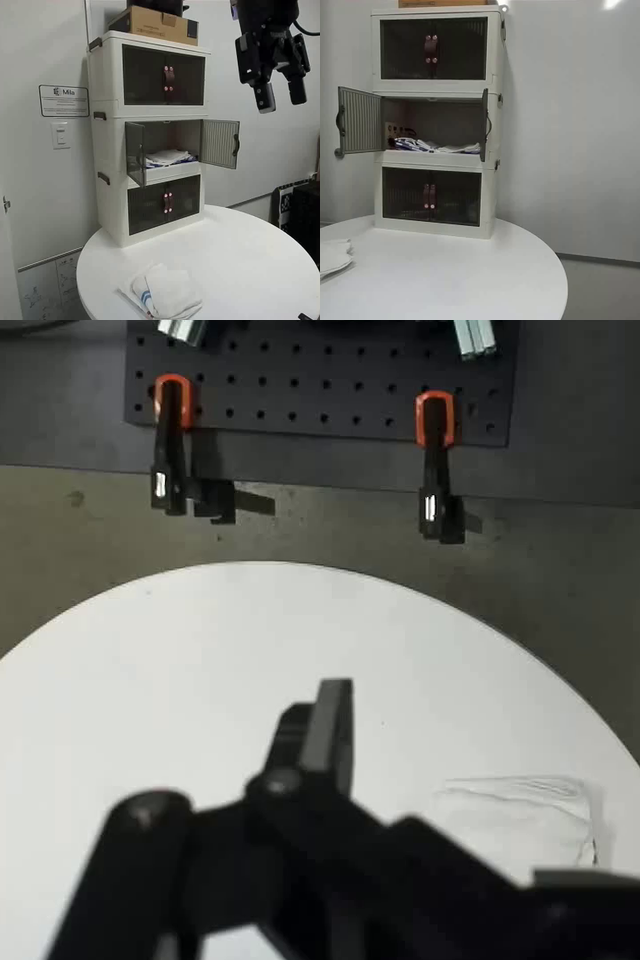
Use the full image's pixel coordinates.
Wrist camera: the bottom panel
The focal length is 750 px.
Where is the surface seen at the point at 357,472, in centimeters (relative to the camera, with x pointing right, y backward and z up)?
(3.8, -73.7, 16.6)

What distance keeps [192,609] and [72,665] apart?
0.514 feet

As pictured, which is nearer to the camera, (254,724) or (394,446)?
(394,446)

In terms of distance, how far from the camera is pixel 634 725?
1410 mm

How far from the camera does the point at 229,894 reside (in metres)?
0.117

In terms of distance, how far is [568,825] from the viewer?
70.2cm

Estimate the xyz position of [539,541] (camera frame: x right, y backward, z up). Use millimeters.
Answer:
(427, -1408, 193)

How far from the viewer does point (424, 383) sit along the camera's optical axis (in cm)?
69.8

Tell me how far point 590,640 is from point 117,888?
142.3 cm

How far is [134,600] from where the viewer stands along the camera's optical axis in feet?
2.706

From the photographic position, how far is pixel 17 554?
1.741m

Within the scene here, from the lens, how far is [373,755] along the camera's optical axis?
769 mm

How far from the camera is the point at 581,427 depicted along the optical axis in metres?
0.673

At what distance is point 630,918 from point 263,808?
0.053m

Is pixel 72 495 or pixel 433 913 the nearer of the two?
pixel 433 913

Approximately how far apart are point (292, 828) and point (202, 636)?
709 millimetres

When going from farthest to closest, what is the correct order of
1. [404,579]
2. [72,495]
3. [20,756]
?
[72,495] > [404,579] > [20,756]

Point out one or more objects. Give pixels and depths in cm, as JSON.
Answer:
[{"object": "dark base table", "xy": [596, 399], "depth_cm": 66.6}, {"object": "round table", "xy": [170, 684], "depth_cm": 82.5}, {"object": "towel", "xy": [519, 818], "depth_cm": 71.9}]
